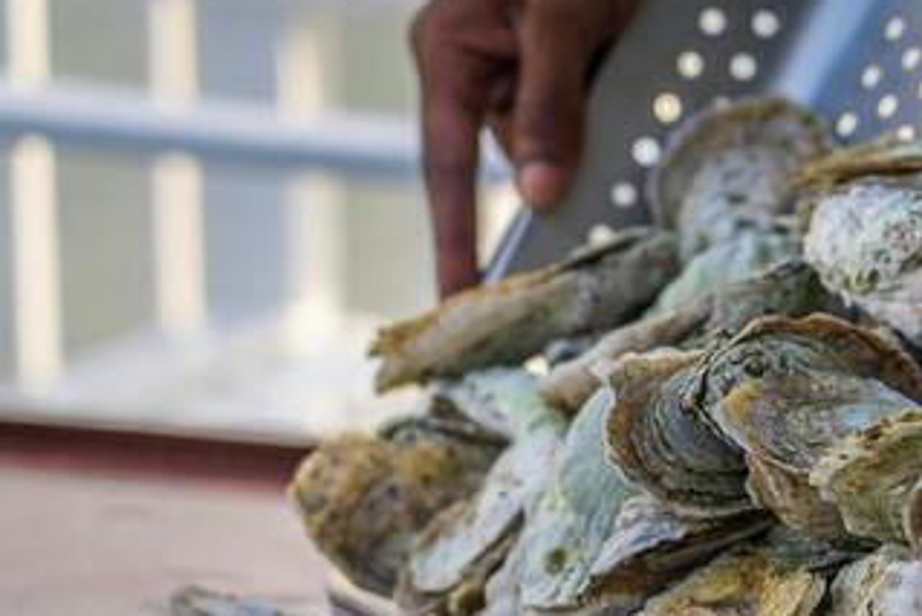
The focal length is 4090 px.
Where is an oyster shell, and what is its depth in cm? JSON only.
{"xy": [527, 310], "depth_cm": 138.1}
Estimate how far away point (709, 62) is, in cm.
152.8
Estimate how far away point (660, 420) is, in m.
1.210
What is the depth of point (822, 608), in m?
1.160
